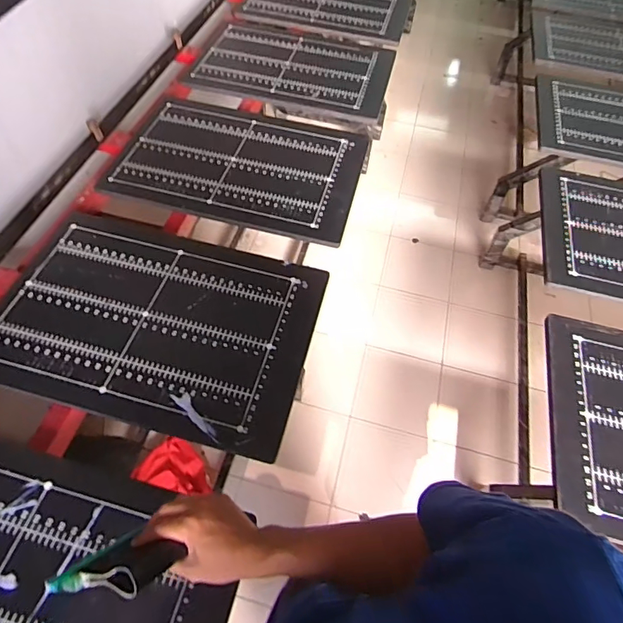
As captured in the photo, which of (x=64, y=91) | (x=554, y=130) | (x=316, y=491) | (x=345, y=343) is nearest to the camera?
(x=64, y=91)

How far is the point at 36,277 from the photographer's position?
3.058 feet

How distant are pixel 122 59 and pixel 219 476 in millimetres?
1384

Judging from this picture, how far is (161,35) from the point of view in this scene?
60.82 inches

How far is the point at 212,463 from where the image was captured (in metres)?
1.65

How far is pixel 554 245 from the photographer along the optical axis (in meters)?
1.05

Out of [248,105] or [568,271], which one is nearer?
[568,271]

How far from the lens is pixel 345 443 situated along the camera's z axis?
1736 mm

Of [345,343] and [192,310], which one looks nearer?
[192,310]

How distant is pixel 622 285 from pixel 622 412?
0.32 metres

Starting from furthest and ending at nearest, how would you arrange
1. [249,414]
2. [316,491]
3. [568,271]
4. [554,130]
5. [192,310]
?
[316,491] > [554,130] > [568,271] > [192,310] > [249,414]

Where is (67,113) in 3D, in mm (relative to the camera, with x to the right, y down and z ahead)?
(-640, -520, 1148)

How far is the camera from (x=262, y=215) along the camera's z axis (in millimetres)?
1055

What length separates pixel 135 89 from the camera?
1303 millimetres

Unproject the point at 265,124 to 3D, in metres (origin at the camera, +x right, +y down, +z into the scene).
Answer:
(-0.131, -0.530, 1.246)

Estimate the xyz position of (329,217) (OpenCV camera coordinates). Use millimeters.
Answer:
(42, -227, 1065)

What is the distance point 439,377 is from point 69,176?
1.48 meters

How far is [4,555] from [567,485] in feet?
2.87

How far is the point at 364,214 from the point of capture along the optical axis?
2426 mm

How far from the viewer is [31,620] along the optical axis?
0.64 meters

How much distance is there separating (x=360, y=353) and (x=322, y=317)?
221 mm

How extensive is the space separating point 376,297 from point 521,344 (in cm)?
62.9

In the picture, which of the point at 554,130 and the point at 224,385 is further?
the point at 554,130
